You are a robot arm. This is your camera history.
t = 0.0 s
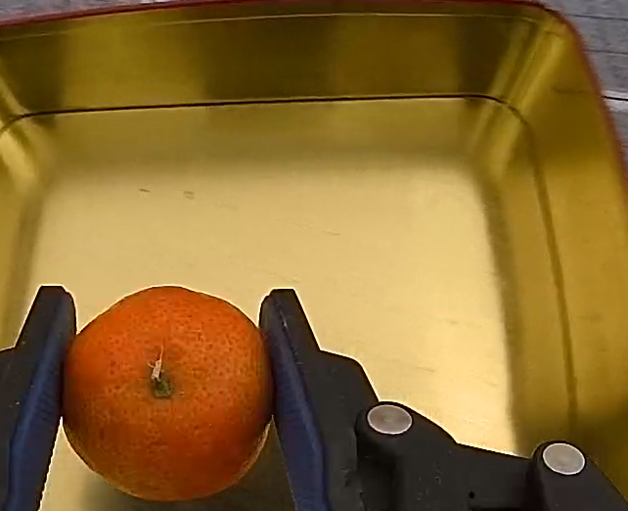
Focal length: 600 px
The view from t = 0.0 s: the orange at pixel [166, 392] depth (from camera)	3.9 in
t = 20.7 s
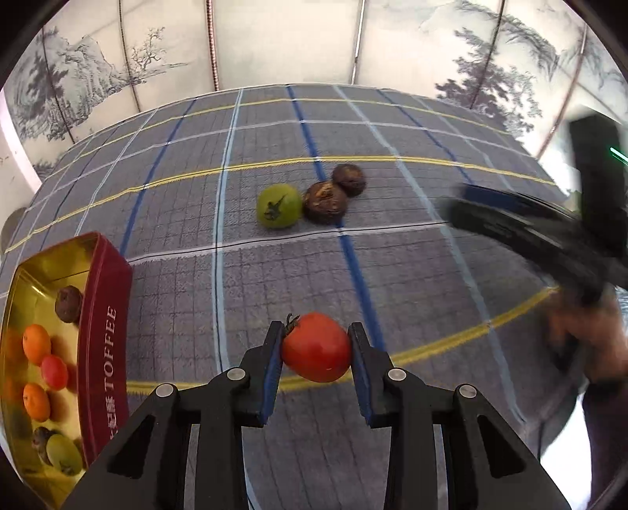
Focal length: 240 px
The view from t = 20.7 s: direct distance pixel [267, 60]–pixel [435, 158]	27.5 in
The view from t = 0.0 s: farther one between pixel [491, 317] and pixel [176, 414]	Pixel [491, 317]
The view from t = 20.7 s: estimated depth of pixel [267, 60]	23.2 in
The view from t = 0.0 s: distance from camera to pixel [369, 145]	7.4 in
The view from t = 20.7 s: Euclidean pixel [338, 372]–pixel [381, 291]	3.6 in
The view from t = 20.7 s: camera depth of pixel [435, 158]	11.7 in
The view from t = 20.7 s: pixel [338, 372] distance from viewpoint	4.0 in
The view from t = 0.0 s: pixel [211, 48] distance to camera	6.3 in
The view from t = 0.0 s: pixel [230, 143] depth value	7.3 in
